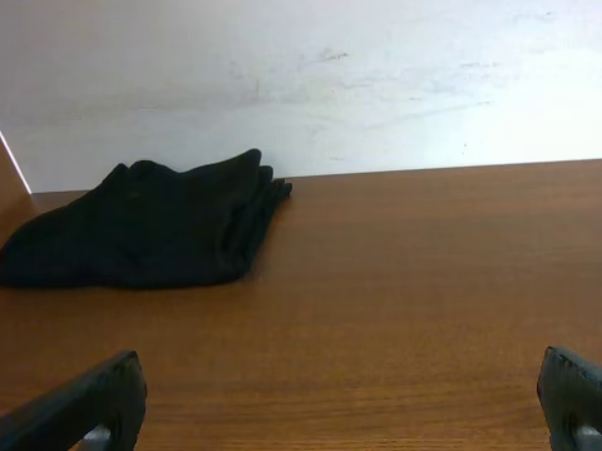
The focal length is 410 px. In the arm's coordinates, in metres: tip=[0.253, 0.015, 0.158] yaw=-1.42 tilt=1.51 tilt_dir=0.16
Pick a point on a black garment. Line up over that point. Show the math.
Black garment: at (143, 228)
Spot straight below the gripper: below the image
Error right in the image ≈ -0.245 m
Error up in the image ≈ 0.338 m
Image right, in the arm's axes = (cos(yaw), sin(yaw)) = (cos(-1.42), sin(-1.42)) = (0.150, -0.989)
Image up, in the arm's axes = (-sin(yaw), cos(yaw)) = (0.989, 0.150)
Move = error right · image right + error up · image up = -0.245 · (0.150, -0.989) + 0.338 · (0.989, 0.150) = (0.298, 0.293) m
Goal = tip + move = (0.253, 0.015) + (0.298, 0.293) = (0.551, 0.308) m
Distance to move = √(0.298² + 0.293²) = 0.418 m
Lined up before the move (within 0.02 m)? 0.418 ≥ 0.02, so no
